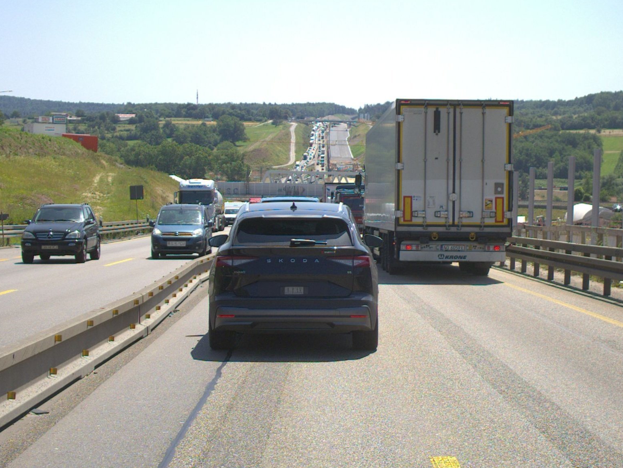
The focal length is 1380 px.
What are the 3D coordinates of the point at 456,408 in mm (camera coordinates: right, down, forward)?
(1135, 1356, 10798)

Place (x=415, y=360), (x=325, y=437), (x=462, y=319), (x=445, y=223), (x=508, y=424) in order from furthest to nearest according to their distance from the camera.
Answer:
(x=445, y=223), (x=462, y=319), (x=415, y=360), (x=508, y=424), (x=325, y=437)

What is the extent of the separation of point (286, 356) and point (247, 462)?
236 inches

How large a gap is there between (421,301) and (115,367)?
34.6 feet

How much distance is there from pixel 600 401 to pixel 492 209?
62.0ft

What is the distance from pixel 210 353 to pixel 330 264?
189cm

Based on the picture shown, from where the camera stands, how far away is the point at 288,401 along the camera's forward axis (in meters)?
11.0

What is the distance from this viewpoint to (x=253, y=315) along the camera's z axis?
13.7 m

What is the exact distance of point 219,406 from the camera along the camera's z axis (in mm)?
10759

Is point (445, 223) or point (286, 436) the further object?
point (445, 223)

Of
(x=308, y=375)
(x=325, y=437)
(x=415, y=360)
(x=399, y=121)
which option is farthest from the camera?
(x=399, y=121)

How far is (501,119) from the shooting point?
98.6ft

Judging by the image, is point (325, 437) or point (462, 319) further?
point (462, 319)

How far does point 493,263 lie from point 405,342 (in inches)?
671

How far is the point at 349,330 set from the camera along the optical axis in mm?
13734

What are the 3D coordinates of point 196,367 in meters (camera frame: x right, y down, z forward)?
(-1.11, 1.28, 13.39)

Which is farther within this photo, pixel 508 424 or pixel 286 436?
pixel 508 424

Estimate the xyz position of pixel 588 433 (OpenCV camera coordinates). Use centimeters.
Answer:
(197, 141, 982)

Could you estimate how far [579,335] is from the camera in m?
17.2

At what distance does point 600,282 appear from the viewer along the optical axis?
1081 inches

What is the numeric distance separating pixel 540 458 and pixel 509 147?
21745 mm

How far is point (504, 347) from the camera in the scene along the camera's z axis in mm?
15611

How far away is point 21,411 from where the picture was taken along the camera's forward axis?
32.0 feet
